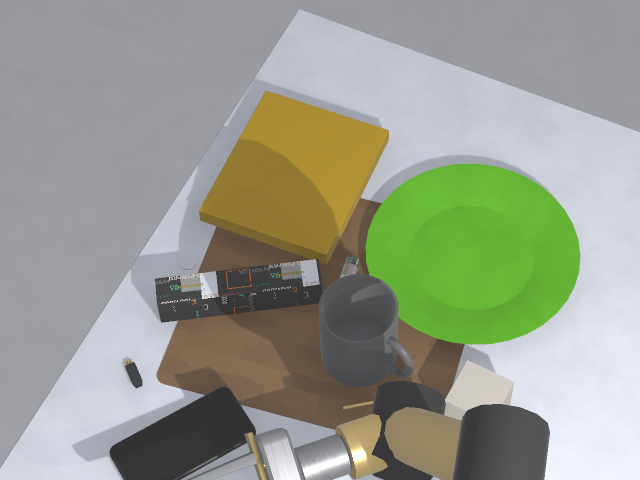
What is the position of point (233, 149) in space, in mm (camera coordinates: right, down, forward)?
(-111, -116, 2019)

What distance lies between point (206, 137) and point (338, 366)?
1125mm

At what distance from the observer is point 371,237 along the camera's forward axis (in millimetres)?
1950

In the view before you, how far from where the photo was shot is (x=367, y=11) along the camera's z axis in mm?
3030

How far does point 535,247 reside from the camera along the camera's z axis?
6.395ft

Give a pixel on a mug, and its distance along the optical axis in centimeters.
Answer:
(361, 320), 190.1 centimeters

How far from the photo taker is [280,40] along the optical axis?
2147 mm

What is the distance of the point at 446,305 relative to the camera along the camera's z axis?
1908 mm

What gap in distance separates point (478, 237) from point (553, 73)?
41.33 inches

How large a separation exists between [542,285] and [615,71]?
3.678ft

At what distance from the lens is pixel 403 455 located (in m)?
1.633

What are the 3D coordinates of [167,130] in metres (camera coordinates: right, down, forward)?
(-0.280, -0.201, 2.888)

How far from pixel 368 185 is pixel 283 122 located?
0.458ft

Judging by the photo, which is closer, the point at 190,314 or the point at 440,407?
the point at 440,407

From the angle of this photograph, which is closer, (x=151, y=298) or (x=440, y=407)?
(x=440, y=407)

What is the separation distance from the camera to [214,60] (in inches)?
117.09

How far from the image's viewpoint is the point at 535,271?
1930 mm

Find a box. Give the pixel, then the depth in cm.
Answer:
[239,290], 188.0 cm

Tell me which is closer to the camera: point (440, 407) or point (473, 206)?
point (440, 407)
